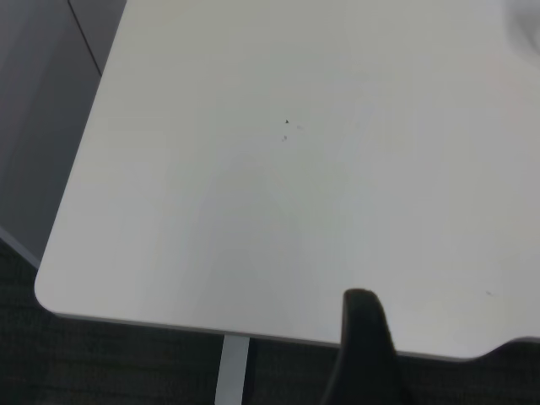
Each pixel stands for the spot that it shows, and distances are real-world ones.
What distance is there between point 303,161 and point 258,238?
98 mm

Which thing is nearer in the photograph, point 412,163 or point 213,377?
point 412,163

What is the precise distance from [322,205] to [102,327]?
1012 mm

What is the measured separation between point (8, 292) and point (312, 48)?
116.0cm

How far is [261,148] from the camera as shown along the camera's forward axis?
0.546 m

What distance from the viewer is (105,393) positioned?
1271 millimetres

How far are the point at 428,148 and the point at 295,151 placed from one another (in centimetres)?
13.9

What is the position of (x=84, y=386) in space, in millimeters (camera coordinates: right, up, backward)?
(-468, -435, -1280)

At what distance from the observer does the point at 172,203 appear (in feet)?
1.697

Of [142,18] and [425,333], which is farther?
[142,18]

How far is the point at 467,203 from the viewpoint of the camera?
514mm

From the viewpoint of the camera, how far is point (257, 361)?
4.206 feet

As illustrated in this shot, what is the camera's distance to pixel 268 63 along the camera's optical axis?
1.959 feet

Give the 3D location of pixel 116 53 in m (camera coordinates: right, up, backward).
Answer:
(-0.185, 0.181, -0.607)

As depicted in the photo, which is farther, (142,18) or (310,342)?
(142,18)

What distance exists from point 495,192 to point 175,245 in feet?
1.053

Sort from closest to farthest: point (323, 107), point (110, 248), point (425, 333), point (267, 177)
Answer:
point (425, 333) < point (110, 248) < point (267, 177) < point (323, 107)

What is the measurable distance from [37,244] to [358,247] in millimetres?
738

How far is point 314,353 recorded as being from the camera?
1288mm

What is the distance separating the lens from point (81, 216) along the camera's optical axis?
51.2cm

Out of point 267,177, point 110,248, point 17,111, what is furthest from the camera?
point 17,111

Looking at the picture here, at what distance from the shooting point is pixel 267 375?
1.267 meters

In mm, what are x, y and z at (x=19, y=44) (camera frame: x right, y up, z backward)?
(-415, 268, -847)
